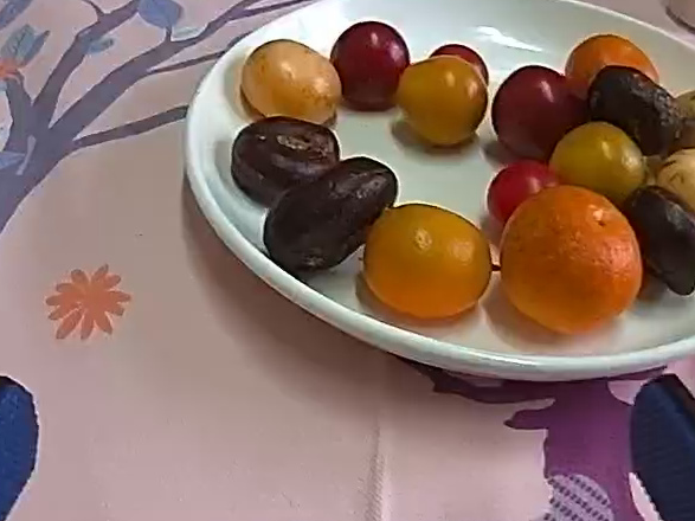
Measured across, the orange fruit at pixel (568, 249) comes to 4.4 centimetres.
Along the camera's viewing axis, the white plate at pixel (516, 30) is 37.6 centimetres out.
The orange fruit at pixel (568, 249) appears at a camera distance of 20.7 centimetres.
